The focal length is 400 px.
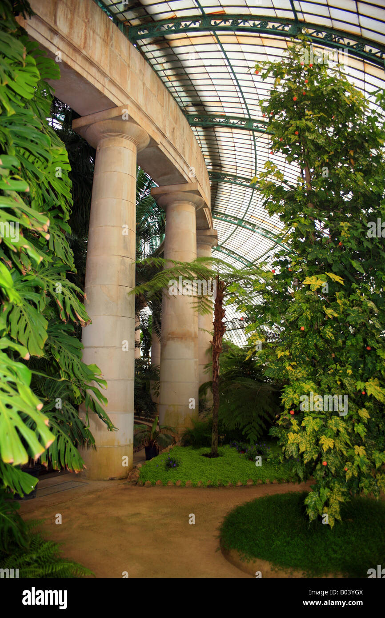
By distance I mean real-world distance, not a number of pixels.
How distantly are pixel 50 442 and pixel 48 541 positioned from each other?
321cm

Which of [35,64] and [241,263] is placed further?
[241,263]

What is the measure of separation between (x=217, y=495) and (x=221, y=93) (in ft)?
49.2

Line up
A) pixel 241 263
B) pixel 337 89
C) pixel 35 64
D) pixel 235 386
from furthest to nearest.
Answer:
pixel 241 263
pixel 235 386
pixel 337 89
pixel 35 64

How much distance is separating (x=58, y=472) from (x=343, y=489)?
20.9 ft

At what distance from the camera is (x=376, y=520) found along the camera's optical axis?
14.3 feet

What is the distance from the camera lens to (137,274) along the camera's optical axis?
1400 cm

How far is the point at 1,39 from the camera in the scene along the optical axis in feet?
7.63

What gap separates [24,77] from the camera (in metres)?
2.58

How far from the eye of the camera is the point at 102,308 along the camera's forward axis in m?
7.93

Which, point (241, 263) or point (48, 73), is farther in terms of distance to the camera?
point (241, 263)

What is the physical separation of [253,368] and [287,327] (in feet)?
20.4

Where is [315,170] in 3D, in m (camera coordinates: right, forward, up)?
(1.47, 4.81, 1.65)

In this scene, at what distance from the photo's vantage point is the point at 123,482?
738cm

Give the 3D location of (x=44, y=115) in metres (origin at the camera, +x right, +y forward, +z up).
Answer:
(-1.21, 3.28, 1.58)

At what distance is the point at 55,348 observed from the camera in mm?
3211

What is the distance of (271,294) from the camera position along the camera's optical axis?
4.66 meters

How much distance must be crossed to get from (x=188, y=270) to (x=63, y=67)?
443 centimetres

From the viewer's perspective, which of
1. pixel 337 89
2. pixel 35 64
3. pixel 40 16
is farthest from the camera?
pixel 40 16

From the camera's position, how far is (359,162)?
4.53m

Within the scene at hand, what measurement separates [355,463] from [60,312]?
302 centimetres

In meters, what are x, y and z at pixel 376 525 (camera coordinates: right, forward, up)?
(1.94, 4.23, -2.28)

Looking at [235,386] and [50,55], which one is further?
[235,386]
